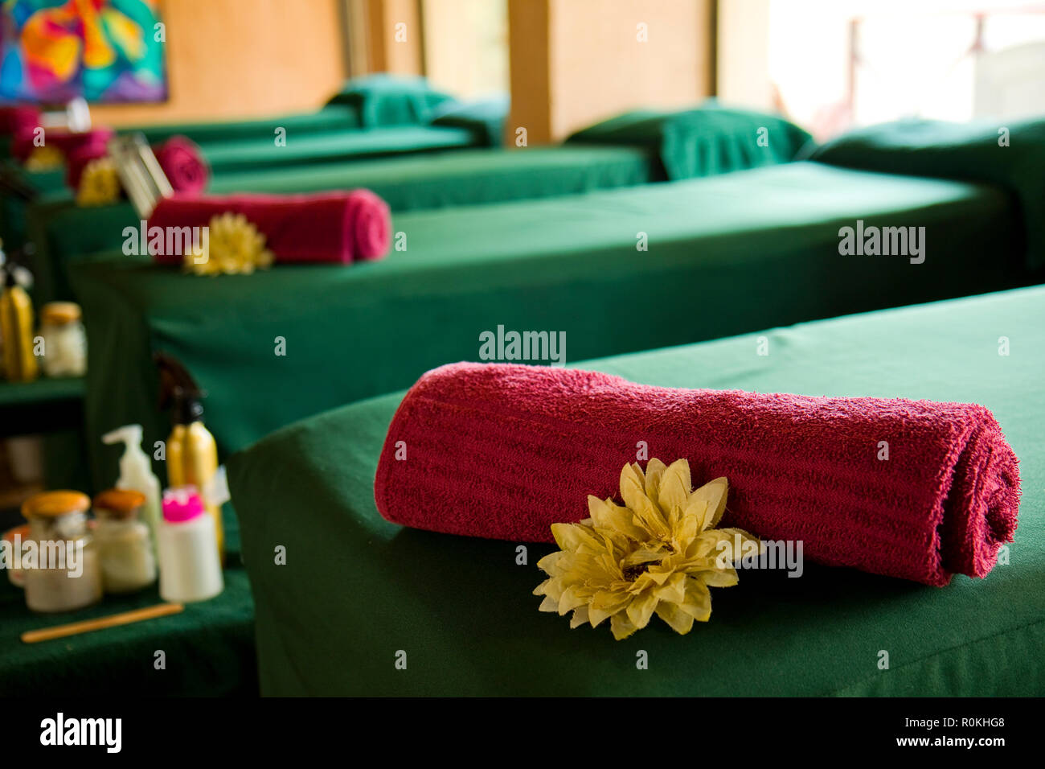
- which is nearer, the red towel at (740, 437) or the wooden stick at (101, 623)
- the red towel
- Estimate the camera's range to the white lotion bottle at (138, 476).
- approx. 5 feet
